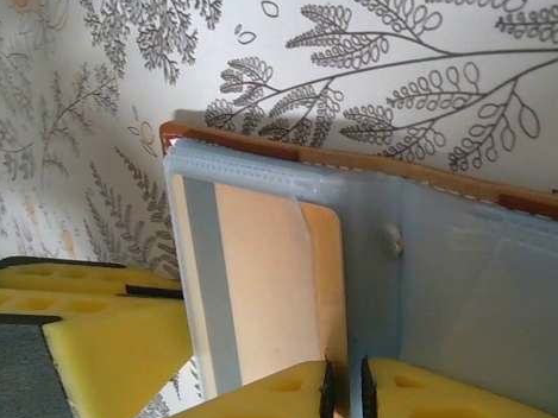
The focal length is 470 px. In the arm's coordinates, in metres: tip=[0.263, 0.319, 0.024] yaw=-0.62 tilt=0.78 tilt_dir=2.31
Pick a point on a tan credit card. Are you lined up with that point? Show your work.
Tan credit card: pixel (274, 274)
Going straight down, the gripper lands at: (348, 379)
Gap right in the image ≈ -0.020 m
Gap up in the image ≈ 0.018 m
Image right, in the arm's axes = (cos(yaw), sin(yaw)) = (cos(-0.62), sin(-0.62)) = (0.814, -0.581)
Image up, in the arm's axes = (-sin(yaw), cos(yaw)) = (0.581, 0.814)
Move = gap right × image right + gap up × image up = -0.020 × (0.814, -0.581) + 0.018 × (0.581, 0.814) = (-0.006, 0.026) m
Target = tip + move = (0.263, 0.319) + (-0.006, 0.026) = (0.257, 0.345) m
Length of the move = √((-0.006)² + 0.026²) = 0.027 m
Lined up (within 0.02 m)? 0.027 ≥ 0.02, so no
